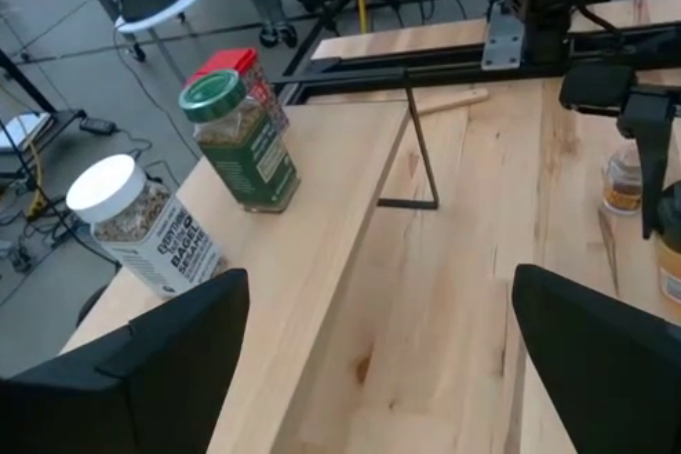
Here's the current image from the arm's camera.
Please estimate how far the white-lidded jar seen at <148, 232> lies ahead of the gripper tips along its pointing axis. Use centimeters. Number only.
14.9
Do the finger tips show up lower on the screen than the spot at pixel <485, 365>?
no
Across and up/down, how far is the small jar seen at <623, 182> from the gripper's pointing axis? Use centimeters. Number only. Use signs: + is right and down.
(24.4, 6.0)
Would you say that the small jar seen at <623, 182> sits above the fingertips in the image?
yes
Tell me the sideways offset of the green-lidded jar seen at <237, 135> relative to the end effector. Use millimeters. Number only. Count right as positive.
-85
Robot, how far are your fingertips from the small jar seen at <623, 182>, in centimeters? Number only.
39.0
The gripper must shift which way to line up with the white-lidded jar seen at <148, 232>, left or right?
left
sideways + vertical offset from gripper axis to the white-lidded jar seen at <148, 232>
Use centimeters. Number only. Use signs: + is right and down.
(-13.0, 4.8)
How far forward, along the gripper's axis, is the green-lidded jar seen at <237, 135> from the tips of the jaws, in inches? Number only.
8.1
